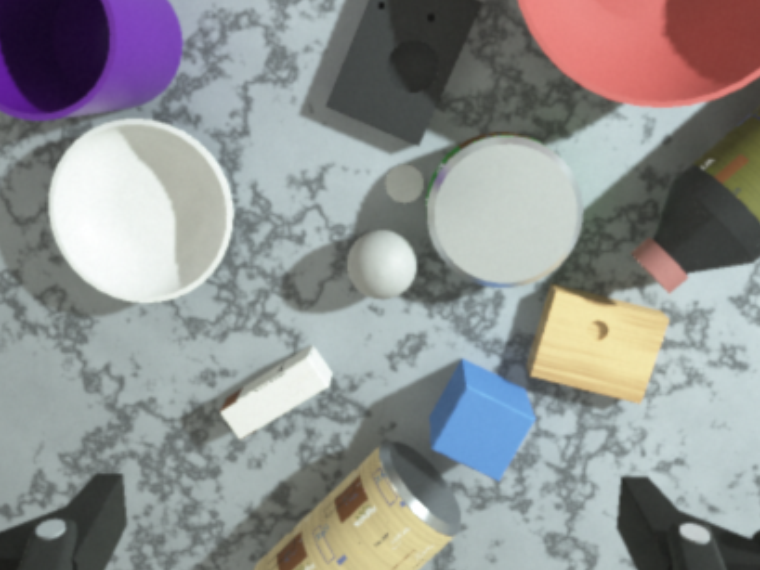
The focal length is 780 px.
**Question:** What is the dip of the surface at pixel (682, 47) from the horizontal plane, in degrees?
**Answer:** 44

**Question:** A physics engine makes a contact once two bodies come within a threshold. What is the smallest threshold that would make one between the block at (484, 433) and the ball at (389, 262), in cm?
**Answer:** 6

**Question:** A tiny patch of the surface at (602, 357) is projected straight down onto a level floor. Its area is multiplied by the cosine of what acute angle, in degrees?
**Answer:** 0

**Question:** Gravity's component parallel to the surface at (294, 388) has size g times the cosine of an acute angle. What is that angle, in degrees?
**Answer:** 90

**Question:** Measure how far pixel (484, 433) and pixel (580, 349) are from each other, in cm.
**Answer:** 8

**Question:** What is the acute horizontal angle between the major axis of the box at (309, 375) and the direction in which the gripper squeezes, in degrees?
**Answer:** 34

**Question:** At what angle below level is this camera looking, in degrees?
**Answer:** 74

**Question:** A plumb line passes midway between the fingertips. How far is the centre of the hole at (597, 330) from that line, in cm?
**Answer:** 13

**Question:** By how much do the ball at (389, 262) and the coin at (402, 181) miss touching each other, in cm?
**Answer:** 2

